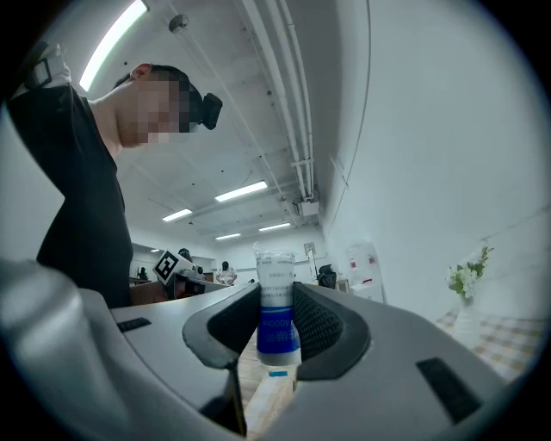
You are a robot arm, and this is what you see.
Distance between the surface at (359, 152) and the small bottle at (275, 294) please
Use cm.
148.7 cm
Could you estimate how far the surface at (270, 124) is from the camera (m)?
2.236 m
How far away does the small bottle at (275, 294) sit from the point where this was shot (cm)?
9.9 cm
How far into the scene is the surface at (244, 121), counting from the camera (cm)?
145.9 cm
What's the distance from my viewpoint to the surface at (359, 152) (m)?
1.081 m
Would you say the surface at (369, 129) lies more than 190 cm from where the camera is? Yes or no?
No
